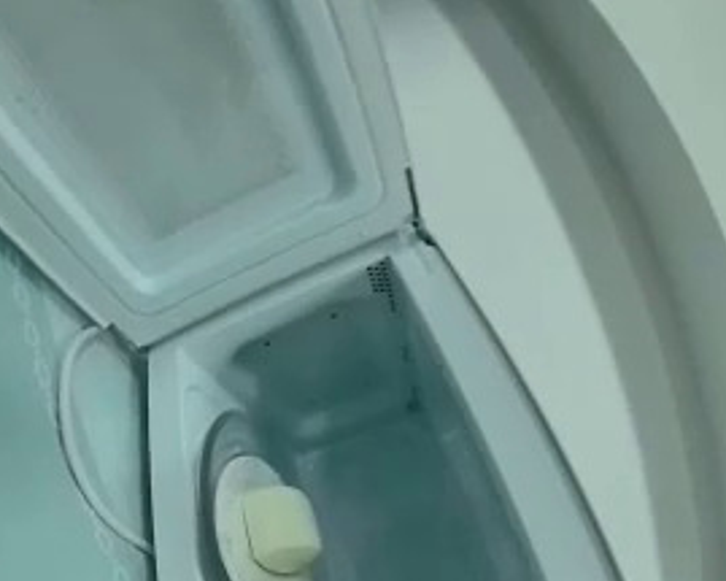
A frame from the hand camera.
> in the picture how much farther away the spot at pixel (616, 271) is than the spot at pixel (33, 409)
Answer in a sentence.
My estimate is 0.499 metres.
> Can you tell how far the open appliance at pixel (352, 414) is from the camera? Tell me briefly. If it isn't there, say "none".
Looks like 0.470 metres.
